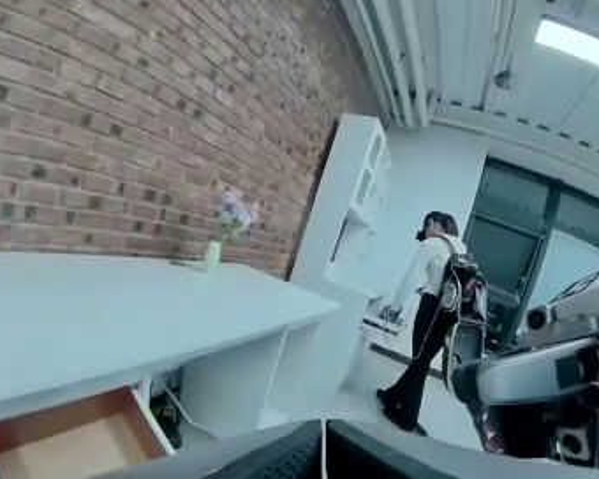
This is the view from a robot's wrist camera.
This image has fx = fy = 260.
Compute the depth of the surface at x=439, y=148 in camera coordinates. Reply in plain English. The depth is 2.95 m.
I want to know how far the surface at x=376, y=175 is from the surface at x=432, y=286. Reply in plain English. roughly 1.11 m
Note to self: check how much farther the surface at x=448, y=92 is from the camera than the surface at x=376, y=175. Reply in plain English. It's 0.51 m farther away.
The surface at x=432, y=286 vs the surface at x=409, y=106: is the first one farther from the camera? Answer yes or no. No
